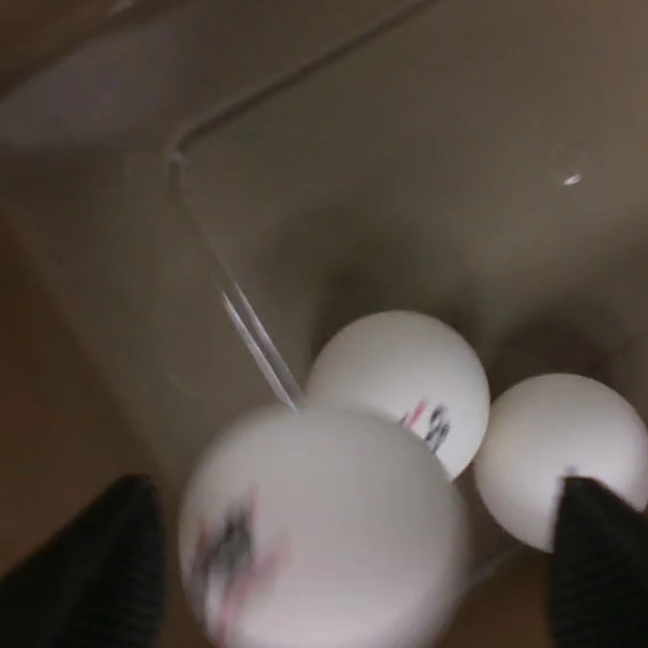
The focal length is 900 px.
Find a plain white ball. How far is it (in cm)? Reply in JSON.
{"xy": [567, 427], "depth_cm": 18.3}
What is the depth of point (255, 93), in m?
0.202
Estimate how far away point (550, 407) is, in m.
0.186
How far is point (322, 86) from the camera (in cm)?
20.5
